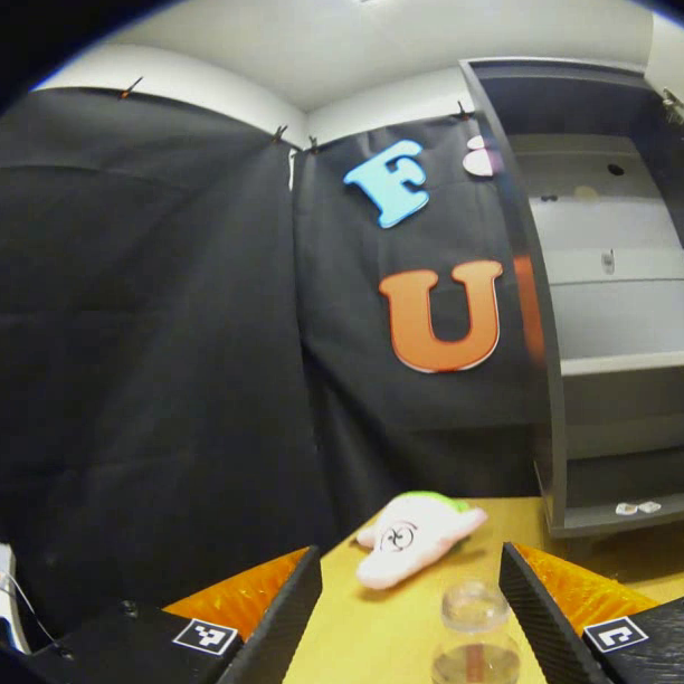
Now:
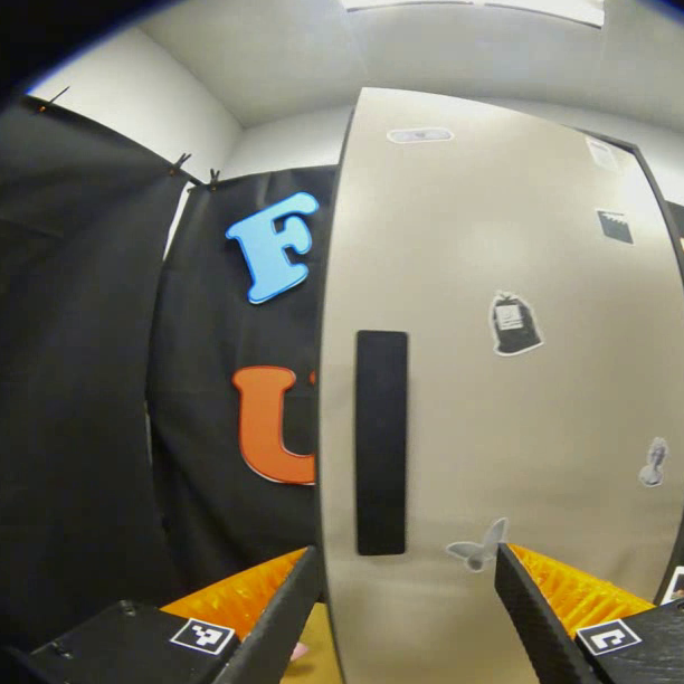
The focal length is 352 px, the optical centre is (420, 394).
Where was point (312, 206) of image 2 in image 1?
[416, 149]
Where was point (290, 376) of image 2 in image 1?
[432, 276]
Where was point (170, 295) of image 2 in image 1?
[303, 232]
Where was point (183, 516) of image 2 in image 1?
[335, 426]
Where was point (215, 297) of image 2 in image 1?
[346, 230]
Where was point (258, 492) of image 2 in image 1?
[414, 385]
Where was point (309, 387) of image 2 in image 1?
[452, 282]
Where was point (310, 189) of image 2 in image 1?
[409, 137]
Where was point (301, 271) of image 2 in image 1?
[422, 197]
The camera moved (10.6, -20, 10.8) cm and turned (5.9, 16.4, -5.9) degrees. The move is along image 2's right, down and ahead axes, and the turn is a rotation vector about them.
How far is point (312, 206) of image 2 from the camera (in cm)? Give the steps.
In image 1: (416, 149)
Lens distortion: too large to triangulate
Estimated depth ≈ 77.9 cm
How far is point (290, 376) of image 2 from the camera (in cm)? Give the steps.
In image 1: (432, 276)
Lens distortion: too large to triangulate
Estimated depth ≈ 73.0 cm
